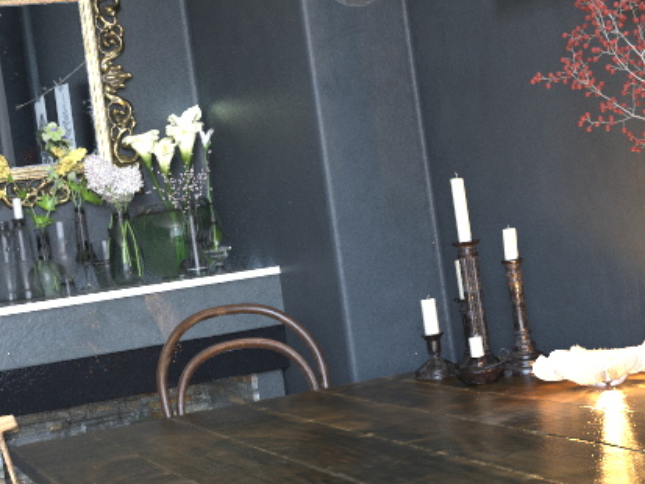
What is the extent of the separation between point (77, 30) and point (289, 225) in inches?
43.2

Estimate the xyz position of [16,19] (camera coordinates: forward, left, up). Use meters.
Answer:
(4.45, 0.97, 0.71)

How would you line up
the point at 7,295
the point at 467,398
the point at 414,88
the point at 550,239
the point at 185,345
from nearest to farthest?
the point at 467,398, the point at 550,239, the point at 414,88, the point at 185,345, the point at 7,295

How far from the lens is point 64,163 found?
4.38 metres

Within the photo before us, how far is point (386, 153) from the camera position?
146 inches

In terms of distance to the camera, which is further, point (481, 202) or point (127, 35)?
point (127, 35)

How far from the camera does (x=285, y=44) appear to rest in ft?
12.4

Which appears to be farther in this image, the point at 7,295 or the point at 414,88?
the point at 7,295

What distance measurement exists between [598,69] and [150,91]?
208cm

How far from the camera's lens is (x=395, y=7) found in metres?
3.72

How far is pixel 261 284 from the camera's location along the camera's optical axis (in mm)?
4084

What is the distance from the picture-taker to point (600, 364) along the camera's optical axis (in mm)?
2367

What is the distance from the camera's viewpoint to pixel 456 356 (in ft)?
12.2

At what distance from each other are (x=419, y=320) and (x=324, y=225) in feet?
1.19

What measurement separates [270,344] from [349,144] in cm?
69

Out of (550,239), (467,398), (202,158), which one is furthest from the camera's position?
(202,158)

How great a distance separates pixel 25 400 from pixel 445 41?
4.96 ft

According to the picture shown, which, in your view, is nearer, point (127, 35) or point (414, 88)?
point (414, 88)

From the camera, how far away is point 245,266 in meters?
4.41

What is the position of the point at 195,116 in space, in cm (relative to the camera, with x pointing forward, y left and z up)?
(460, 42, 42)

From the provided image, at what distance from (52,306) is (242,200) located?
753 millimetres

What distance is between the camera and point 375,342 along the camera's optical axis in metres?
3.67

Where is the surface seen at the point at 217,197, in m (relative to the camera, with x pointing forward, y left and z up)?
(4.61, 0.34, 0.15)
